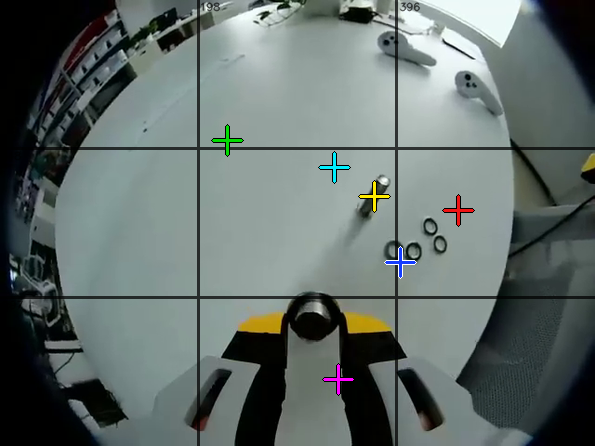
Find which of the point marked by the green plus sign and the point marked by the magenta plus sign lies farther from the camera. point marked by the green plus sign
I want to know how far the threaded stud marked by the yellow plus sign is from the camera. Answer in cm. 13.7
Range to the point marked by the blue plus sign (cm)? 16.4
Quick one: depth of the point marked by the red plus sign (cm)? 17.6
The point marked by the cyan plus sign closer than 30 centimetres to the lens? yes
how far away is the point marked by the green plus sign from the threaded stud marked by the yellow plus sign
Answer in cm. 18.4
